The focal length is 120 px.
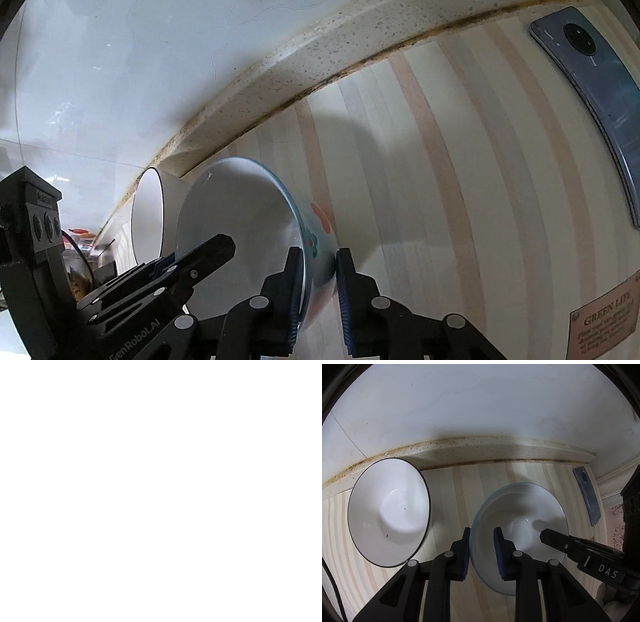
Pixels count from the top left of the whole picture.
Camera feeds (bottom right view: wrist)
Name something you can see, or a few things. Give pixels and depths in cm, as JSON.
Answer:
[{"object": "speckled ledge", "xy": [481, 447], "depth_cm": 17.3}]

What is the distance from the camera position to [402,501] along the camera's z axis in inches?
5.69

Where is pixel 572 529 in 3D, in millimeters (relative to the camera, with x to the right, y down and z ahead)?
(191, 66, 199)

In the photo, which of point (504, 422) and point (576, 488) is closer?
point (504, 422)

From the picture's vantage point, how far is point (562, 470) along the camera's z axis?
23.4cm

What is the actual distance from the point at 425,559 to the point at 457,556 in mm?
99

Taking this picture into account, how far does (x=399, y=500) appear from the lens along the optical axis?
0.144 m

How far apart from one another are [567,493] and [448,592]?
27.6 centimetres

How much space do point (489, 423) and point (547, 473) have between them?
15.1cm

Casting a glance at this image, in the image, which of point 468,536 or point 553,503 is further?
point 553,503

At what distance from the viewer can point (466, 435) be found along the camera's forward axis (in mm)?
165

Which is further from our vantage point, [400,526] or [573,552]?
[400,526]

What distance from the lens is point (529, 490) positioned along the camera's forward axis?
0.125 metres

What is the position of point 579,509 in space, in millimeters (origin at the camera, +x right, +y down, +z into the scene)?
(228, 24, 218)

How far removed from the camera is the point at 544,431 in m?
0.179

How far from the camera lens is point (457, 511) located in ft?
0.547

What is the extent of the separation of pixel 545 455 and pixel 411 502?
257 millimetres

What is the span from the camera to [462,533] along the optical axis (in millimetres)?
161
